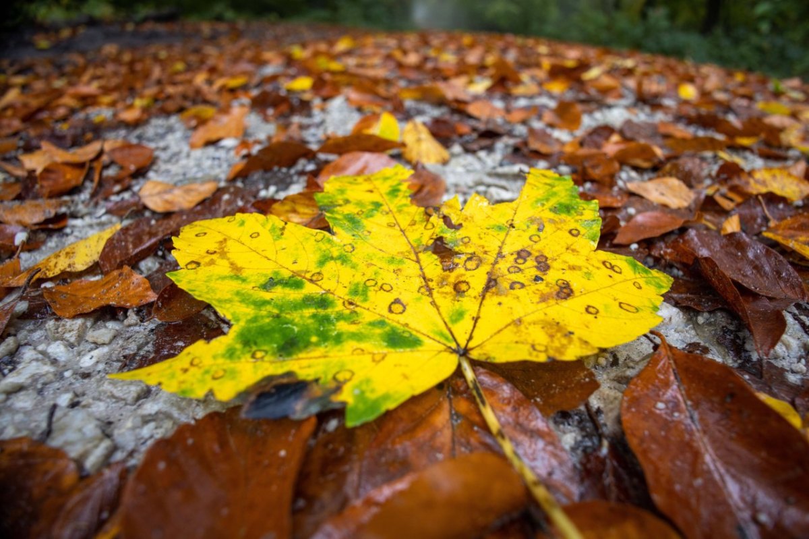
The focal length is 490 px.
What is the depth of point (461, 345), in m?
0.135
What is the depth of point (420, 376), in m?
0.127
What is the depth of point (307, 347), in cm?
13.2
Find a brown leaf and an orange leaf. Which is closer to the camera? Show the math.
Brown leaf: pixel (425, 446), depth: about 12.5 cm
Orange leaf: pixel (100, 293), depth: about 18.0 cm
Depths: 12.5 < 18.0
Closer to the camera: brown leaf
